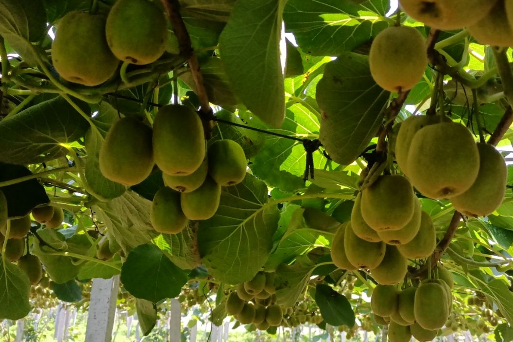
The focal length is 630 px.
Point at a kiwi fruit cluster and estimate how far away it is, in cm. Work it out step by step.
Pixel: (108, 40)
Endpoints: (52, 60), (166, 19)
Span in the image = √((166 - 52)² + (60 - 19)²) = 121 px
Actual span ≈ 9.6 cm
Distance from the camera = focal length · actual span / span in the image = 630 · 9.6 / 121 = 50.0 cm
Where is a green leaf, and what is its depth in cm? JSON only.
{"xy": [255, 55], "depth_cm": 51.0}
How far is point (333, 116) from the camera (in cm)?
62.9
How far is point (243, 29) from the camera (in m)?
0.508
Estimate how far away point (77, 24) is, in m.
0.510
